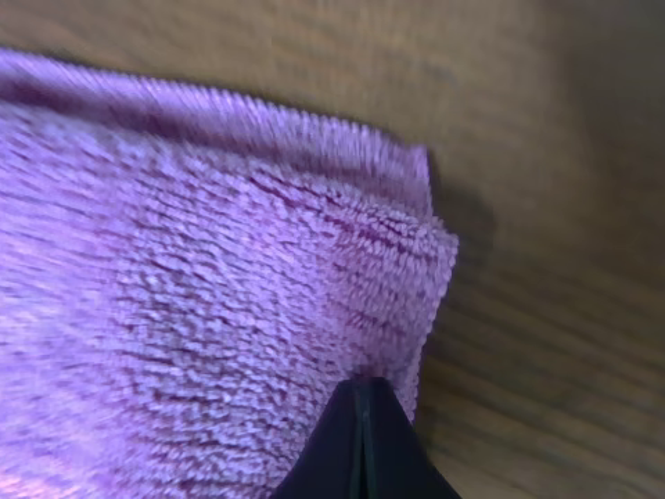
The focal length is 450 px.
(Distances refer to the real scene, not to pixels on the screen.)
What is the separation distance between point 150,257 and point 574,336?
114 millimetres

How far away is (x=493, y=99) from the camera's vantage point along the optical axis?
121 millimetres

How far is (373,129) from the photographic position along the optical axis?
12.2 centimetres

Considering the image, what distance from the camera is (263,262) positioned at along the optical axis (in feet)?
0.383

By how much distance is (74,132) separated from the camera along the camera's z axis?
124 millimetres

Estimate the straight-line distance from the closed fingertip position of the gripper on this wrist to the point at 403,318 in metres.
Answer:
0.028

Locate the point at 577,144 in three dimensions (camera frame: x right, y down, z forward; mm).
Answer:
(67, -29, 118)

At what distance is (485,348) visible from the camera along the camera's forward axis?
0.117m

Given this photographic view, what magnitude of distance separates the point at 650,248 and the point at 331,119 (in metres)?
0.093

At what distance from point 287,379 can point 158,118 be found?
0.078m

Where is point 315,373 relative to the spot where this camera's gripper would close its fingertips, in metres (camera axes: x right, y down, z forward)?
(-0.009, -0.003, 0.021)

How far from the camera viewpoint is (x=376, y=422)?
73 mm

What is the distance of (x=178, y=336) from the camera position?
0.388 ft

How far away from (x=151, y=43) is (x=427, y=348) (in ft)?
0.373

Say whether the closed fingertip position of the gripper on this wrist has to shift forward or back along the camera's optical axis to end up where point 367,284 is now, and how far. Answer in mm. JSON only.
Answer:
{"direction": "forward", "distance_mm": 19}

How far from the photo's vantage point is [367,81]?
123mm

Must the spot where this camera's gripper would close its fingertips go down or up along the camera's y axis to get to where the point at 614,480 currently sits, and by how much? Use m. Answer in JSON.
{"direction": "down", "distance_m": 0.026}

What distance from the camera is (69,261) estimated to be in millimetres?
123

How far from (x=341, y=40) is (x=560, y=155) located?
6.8cm

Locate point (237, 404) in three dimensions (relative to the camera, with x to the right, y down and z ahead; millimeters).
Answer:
(-24, 39, 116)

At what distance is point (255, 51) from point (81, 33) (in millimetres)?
50

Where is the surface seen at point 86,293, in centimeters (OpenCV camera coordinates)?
(-6.5, 1.2, 12.2)
